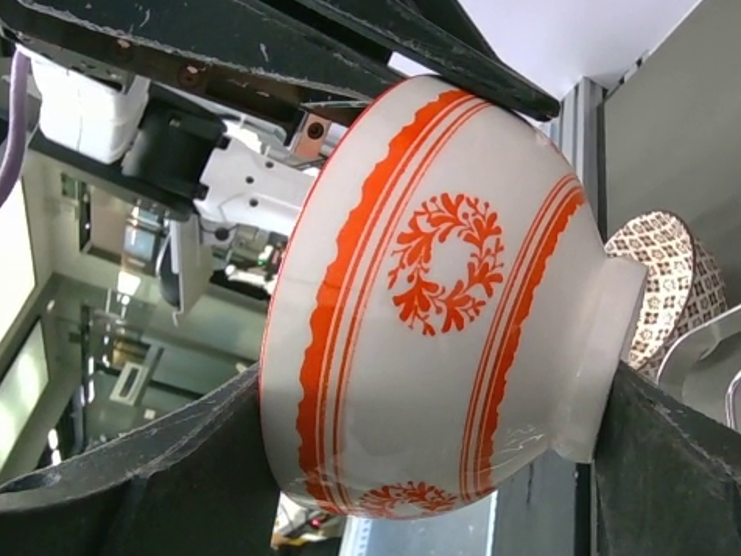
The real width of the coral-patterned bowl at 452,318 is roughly 7 centimetres.
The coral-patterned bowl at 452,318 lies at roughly 11 centimetres from the camera.
